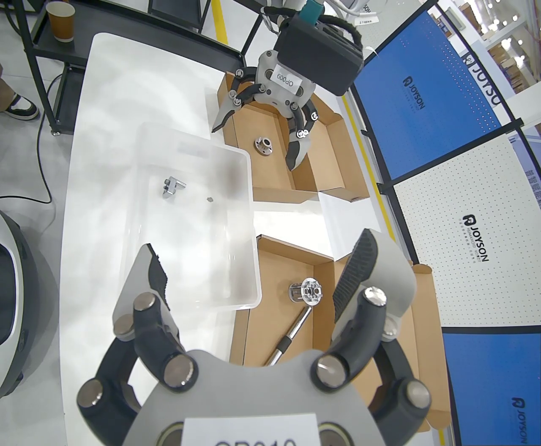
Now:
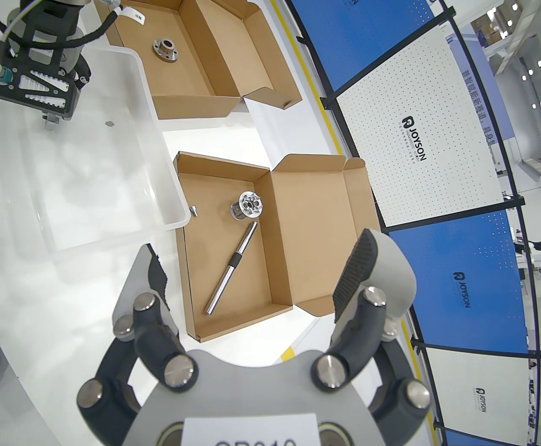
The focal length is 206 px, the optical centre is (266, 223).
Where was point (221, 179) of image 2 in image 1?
[285, 258]
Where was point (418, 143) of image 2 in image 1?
[480, 243]
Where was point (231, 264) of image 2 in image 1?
[279, 348]
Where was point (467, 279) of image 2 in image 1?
[527, 408]
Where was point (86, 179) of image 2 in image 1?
[183, 242]
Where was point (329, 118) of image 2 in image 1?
[384, 203]
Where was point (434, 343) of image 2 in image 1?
out of view
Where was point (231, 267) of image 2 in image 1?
[279, 352]
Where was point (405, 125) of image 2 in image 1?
[466, 222]
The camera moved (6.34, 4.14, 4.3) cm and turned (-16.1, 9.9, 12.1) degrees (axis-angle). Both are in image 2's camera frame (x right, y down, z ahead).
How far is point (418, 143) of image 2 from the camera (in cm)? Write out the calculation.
In image 1: (480, 243)
Lens distortion: too large to triangulate
Depth ~ 162.5 cm
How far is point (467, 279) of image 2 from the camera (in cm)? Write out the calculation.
In image 1: (527, 408)
Lens distortion: too large to triangulate
Depth ~ 168.6 cm
